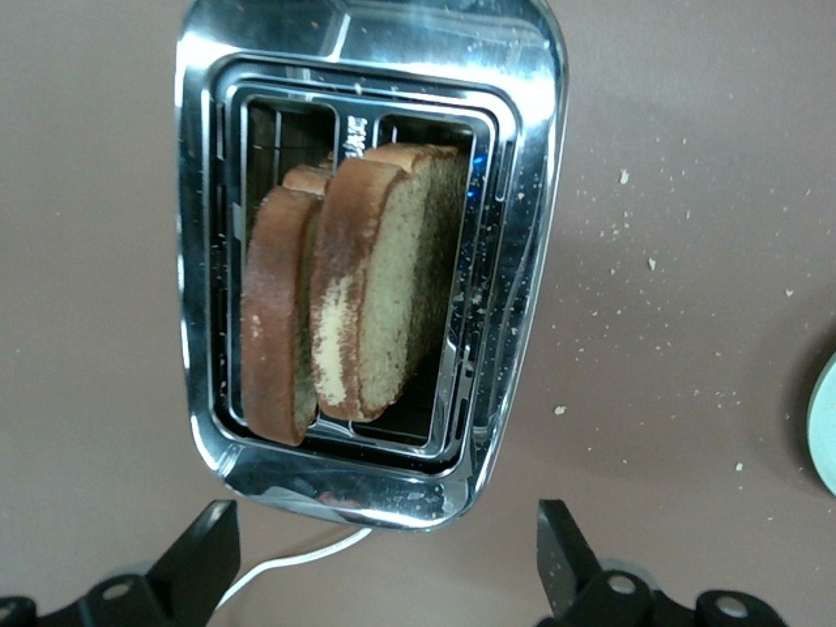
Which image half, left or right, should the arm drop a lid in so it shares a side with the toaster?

left

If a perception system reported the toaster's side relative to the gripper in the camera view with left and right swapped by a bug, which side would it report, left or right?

right

